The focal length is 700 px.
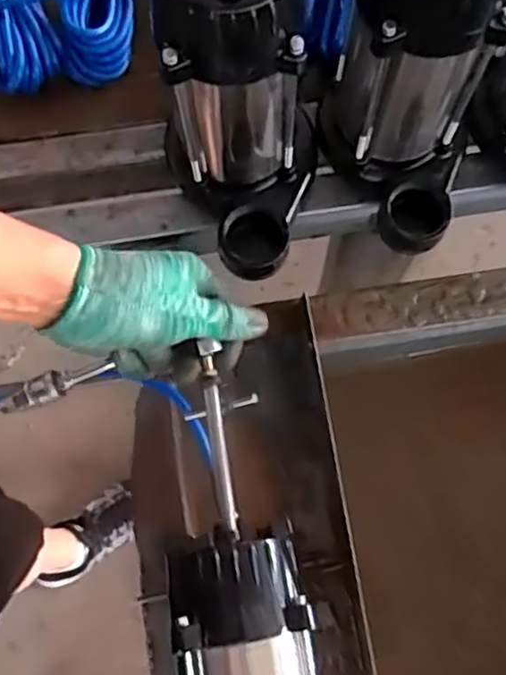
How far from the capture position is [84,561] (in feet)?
3.902

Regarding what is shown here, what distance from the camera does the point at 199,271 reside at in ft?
1.561

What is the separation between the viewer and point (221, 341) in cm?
48.4

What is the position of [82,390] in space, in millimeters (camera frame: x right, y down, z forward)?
(-303, 94, 1249)

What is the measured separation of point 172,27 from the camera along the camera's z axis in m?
0.401

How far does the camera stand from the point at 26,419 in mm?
1256

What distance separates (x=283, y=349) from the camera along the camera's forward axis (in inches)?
21.15

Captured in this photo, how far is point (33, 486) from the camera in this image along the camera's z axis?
4.169 feet

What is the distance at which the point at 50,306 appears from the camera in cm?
42.7

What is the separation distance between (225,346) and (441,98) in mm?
249

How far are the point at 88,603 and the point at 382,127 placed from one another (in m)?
1.058

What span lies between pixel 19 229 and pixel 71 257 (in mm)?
33

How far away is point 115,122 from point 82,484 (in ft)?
2.702

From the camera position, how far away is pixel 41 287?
417 mm

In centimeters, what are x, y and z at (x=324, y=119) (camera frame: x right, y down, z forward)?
(6.2, -18.8, 60.0)

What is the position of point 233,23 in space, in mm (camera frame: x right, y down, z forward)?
(-10, -173, 385)

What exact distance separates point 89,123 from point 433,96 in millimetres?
299

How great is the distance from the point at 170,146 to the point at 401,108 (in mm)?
188
